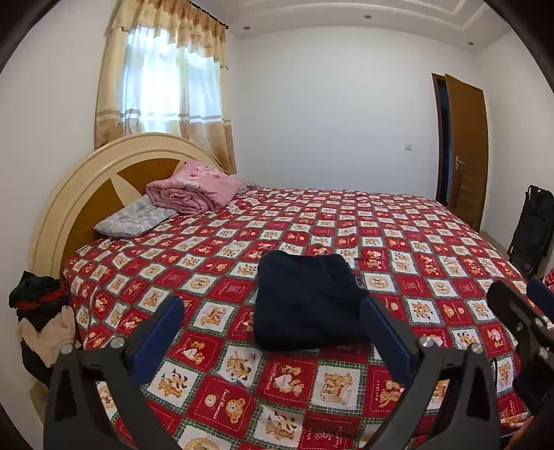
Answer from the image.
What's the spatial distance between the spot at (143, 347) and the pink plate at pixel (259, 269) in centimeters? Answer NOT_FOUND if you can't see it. NOT_FOUND
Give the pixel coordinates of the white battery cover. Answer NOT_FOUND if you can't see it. NOT_FOUND
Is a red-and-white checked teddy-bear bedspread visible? yes
